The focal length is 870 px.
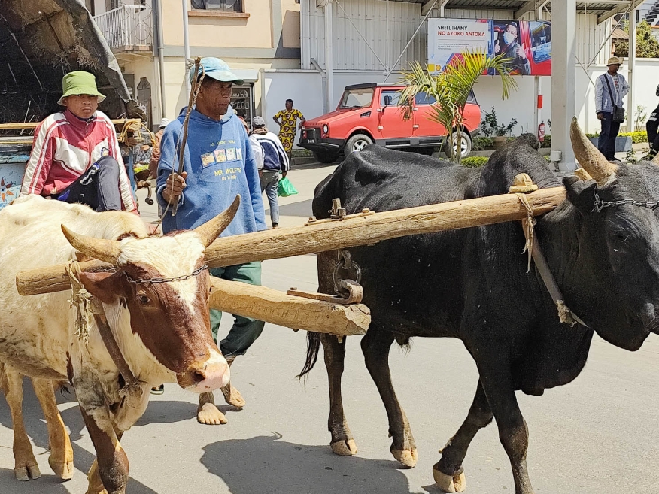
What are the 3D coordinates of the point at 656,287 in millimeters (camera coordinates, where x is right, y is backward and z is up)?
(1142, -3077, -142)

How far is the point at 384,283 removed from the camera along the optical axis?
4.47m

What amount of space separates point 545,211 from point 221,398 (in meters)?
2.91

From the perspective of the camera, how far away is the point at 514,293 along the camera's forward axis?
3.71 m

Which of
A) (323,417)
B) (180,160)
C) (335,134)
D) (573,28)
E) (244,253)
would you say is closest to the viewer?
(244,253)

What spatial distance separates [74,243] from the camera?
3.01 meters

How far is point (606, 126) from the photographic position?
15.0 metres

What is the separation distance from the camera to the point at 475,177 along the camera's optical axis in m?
4.22

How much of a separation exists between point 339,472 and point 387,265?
107 cm

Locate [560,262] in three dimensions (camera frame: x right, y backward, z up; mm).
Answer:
(928, -3524, -61)

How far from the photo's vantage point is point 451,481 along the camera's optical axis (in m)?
4.06

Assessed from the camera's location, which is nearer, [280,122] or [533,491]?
[533,491]

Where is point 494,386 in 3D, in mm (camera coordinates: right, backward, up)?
(692, -3670, -584)

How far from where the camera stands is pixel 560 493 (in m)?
3.98

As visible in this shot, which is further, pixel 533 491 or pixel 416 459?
pixel 416 459

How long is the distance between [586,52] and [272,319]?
26932mm

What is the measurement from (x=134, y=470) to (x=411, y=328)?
5.25ft

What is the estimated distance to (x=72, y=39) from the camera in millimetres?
6627

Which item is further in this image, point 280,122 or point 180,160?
point 280,122

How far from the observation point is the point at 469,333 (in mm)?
3809

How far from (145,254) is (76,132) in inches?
94.5

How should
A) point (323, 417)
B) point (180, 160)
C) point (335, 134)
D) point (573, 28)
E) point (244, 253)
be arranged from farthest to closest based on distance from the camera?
1. point (335, 134)
2. point (573, 28)
3. point (323, 417)
4. point (180, 160)
5. point (244, 253)

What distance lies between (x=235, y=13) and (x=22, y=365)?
21.6 m
